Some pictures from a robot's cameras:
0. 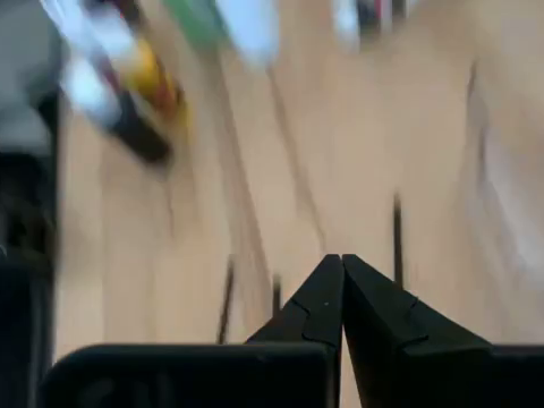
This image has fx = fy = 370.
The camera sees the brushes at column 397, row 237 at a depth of 10.2 in.
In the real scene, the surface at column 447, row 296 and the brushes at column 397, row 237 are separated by 2.0 in, point to point.
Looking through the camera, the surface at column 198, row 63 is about 15.6 in away.
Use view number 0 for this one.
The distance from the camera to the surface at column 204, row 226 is 12.2 in.
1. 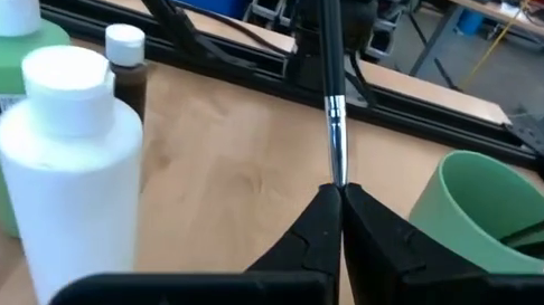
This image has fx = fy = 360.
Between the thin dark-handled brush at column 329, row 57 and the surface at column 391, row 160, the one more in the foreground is the thin dark-handled brush at column 329, row 57.
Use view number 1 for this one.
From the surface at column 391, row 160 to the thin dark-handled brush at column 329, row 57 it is 13.2 in.
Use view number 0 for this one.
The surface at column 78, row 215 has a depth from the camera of 14.1 in.
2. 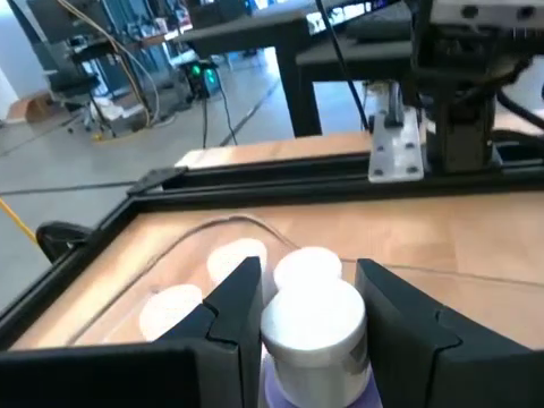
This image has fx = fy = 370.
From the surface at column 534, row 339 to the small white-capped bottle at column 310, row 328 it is 7.4 in.
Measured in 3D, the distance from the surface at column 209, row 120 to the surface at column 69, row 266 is 135.0 in.
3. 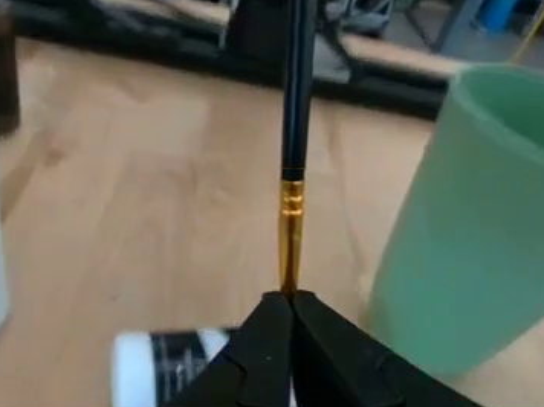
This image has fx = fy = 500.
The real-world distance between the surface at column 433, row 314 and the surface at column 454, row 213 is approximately 2.1 in.
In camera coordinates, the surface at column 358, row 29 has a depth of 76.5 in.
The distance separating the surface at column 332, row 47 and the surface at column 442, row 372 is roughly 11.5 in.
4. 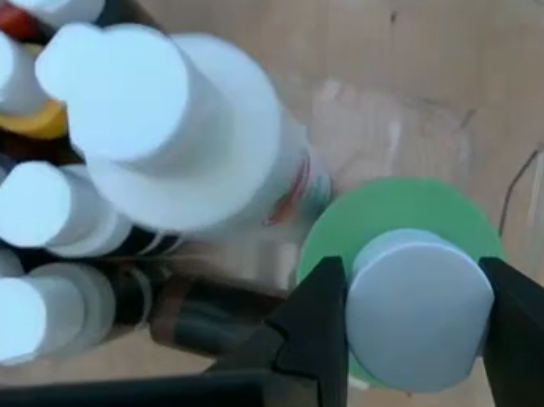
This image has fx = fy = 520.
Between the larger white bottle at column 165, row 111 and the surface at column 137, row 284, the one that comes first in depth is the larger white bottle at column 165, row 111.
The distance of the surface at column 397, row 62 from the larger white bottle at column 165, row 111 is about 7.1 in.
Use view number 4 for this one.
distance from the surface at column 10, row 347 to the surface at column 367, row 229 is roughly 4.6 in
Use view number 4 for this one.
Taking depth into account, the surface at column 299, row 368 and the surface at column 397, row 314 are 1.2 in apart.
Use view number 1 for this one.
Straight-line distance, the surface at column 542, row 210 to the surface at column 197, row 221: 9.6 in.
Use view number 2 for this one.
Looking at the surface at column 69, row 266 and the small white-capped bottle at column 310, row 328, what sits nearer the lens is the small white-capped bottle at column 310, row 328.
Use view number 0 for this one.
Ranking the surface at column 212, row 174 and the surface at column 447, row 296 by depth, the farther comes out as the surface at column 212, row 174.
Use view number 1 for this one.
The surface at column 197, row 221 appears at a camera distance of 11.4 in.
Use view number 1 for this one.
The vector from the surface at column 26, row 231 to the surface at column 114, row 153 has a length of 2.4 in.
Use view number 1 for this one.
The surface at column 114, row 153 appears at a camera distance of 5.6 in.
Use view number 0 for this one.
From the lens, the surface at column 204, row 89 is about 14.8 in away.
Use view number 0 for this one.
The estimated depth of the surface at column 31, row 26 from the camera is 20.3 in.
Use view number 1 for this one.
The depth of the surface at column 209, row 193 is 12.3 in.
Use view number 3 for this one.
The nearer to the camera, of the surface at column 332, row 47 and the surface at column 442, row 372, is the surface at column 442, row 372.
